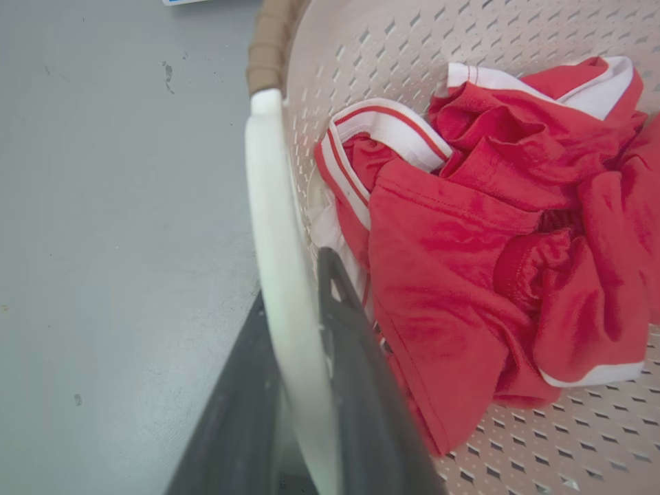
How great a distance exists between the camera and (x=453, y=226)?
0.729 feet

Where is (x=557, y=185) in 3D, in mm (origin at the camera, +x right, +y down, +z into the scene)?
(151, -41, 226)

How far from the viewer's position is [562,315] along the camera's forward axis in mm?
217

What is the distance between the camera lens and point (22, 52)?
364 millimetres

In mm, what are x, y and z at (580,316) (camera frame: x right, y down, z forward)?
(159, 44, 218)

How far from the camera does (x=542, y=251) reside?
223 millimetres

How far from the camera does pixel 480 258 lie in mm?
229

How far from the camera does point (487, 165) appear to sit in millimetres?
224

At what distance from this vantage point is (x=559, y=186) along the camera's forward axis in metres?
0.227

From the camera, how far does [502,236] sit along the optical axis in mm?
232

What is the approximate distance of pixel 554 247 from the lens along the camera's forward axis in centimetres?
22.3
